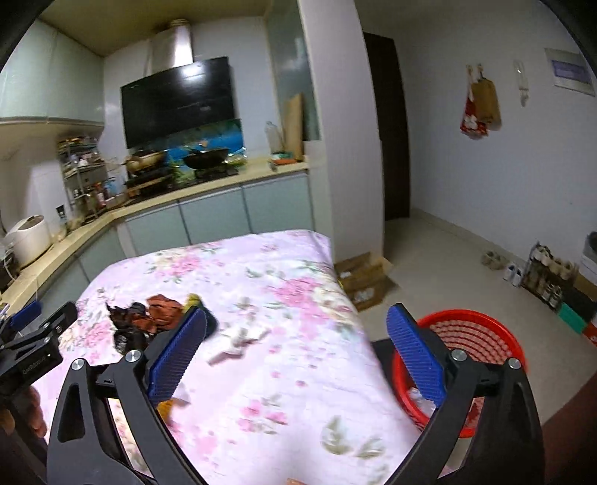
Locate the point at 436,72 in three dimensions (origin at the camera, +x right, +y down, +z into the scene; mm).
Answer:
(1249, -1541, 1324)

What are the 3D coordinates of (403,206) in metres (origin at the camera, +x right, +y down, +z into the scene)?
(1.177, -0.429, 2.322)

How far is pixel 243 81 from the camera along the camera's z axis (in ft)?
4.56

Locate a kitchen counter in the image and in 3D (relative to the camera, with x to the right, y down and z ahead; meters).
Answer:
(208, 186), at (-0.478, -0.315, 1.152)

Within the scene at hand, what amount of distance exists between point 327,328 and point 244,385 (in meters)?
0.13

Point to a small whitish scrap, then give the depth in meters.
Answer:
[239,343], 0.275 meters

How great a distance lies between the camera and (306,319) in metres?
0.31

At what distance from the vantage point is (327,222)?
1.20 meters

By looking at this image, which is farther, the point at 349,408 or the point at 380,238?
the point at 380,238

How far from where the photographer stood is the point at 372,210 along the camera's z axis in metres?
1.18

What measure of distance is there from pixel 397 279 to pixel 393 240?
60.1 cm

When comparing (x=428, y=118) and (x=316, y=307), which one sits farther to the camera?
(x=428, y=118)

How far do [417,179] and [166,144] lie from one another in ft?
7.80

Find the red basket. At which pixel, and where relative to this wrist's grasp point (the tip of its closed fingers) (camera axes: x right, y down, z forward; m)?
[481,332], offset (0.291, 0.102, 0.126)

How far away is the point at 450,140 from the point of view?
5.078 ft

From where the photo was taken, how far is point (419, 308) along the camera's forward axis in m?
1.14

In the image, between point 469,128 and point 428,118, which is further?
point 428,118

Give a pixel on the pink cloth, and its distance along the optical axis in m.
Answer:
(283, 298), 0.361 m

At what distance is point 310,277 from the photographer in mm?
407

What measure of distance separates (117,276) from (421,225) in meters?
2.41

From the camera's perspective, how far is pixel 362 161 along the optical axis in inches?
41.44
